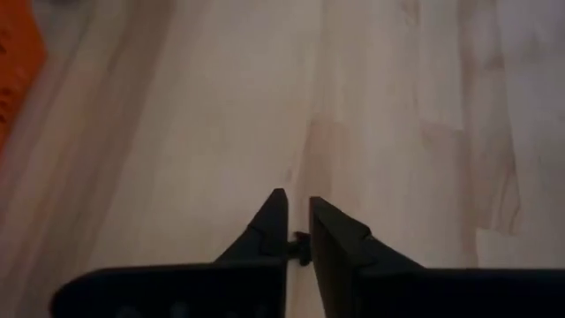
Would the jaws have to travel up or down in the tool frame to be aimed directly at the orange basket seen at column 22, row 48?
up
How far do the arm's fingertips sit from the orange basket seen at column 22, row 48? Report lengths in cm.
17.7
